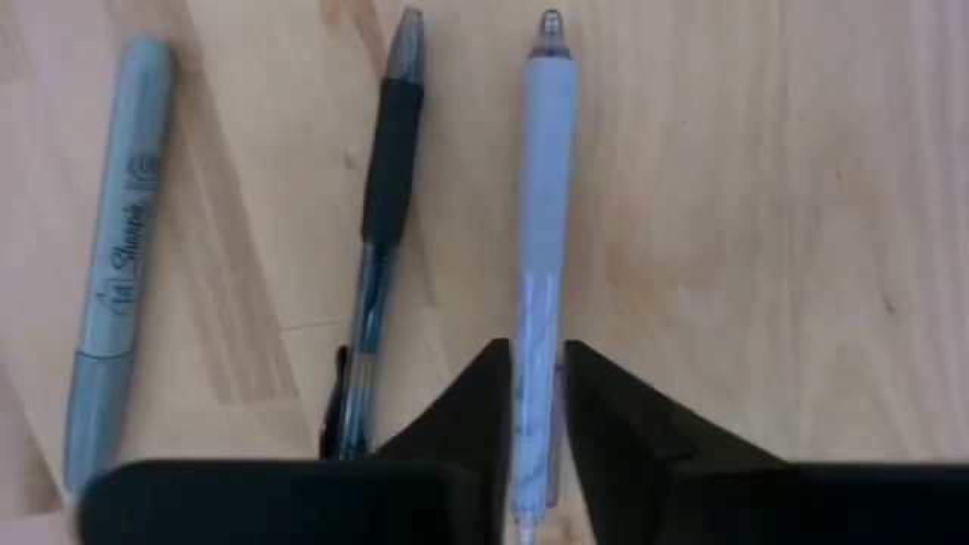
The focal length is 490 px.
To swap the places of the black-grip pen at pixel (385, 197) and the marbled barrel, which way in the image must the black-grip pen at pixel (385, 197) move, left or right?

Right

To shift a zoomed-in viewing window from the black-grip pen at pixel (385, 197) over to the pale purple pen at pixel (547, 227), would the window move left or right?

Right

